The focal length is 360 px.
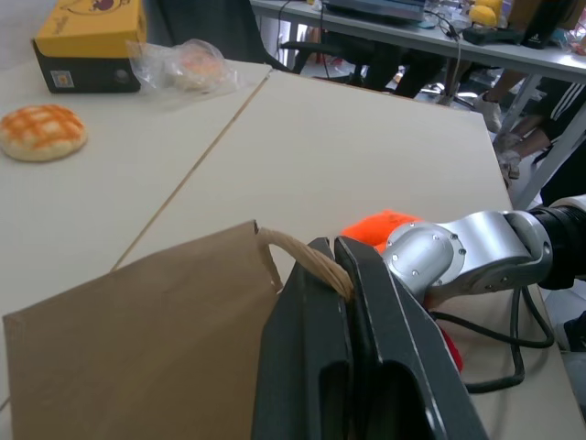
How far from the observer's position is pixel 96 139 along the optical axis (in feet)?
1.613

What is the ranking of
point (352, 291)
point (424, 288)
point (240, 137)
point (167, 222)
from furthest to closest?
1. point (240, 137)
2. point (167, 222)
3. point (424, 288)
4. point (352, 291)

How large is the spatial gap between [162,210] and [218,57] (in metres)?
0.403

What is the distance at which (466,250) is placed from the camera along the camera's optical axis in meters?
0.262

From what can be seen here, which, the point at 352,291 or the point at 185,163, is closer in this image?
the point at 352,291

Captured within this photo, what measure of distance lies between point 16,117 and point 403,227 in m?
0.478

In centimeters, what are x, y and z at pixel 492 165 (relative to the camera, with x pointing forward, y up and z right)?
(53.9, 8.3, 30.0)

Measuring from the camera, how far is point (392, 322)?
0.201 ft

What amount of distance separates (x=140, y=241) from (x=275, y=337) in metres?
0.324

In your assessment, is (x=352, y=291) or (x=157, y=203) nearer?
(x=352, y=291)

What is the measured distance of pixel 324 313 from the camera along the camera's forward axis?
63mm

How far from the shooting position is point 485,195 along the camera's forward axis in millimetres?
474

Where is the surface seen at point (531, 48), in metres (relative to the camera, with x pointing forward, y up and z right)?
(1.103, 0.535, 0.739)

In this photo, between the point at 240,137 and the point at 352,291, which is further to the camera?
the point at 240,137

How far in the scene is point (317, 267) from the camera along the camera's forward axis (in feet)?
0.229

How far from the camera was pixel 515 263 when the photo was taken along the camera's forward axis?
0.849 feet

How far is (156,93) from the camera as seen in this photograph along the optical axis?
22.99 inches

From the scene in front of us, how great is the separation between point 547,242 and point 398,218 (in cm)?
12.0

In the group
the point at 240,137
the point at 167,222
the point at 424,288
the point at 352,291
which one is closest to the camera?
the point at 352,291

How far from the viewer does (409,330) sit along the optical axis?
6.1cm

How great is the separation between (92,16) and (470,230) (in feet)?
2.203

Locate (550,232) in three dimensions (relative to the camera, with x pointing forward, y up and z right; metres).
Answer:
(0.268, -0.009, 0.194)

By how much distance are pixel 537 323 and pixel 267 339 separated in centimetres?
34.6
